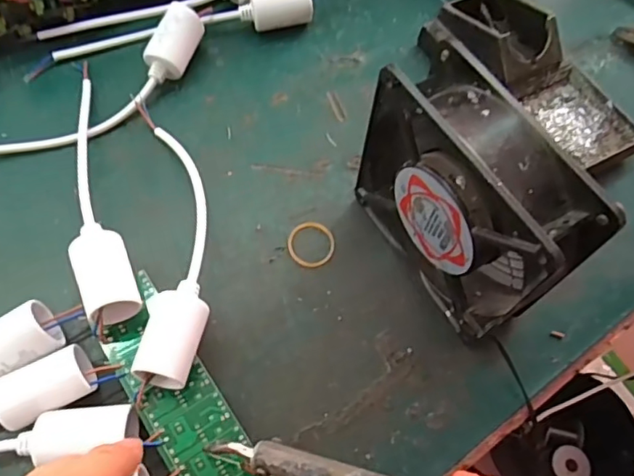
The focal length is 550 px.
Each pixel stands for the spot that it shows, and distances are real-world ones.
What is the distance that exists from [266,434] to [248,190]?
0.497 feet

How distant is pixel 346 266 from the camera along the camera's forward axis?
33.6cm

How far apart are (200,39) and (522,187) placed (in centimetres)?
27.1

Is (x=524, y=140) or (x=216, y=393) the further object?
(x=216, y=393)

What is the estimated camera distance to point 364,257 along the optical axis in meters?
0.339

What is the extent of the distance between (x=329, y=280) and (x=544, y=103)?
0.207 m

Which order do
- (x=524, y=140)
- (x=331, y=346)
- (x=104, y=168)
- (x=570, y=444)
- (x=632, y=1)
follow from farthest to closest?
(x=570, y=444) → (x=632, y=1) → (x=104, y=168) → (x=331, y=346) → (x=524, y=140)

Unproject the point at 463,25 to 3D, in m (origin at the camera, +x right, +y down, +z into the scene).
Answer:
(0.104, -0.151, 0.390)

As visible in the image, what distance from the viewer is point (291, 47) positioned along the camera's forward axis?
0.417m

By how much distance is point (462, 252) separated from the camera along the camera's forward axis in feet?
0.884

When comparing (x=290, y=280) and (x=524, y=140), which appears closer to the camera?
(x=524, y=140)

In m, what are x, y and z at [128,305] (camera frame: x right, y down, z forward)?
(-0.099, 0.036, 0.289)

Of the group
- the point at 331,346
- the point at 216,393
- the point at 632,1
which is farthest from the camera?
the point at 632,1

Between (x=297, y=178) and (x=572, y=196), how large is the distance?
0.177 metres

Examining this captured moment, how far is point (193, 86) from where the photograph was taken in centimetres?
39.4

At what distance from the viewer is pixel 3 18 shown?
38.5 centimetres

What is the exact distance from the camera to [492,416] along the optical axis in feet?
0.988

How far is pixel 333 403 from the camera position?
29.7 centimetres

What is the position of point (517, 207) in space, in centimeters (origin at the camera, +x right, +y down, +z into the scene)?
(8.0, -1.2, 21.8)

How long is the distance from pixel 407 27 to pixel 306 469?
34.0 cm

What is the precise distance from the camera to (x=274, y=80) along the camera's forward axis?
401 millimetres

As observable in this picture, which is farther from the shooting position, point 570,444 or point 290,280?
point 570,444

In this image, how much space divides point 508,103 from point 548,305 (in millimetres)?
140
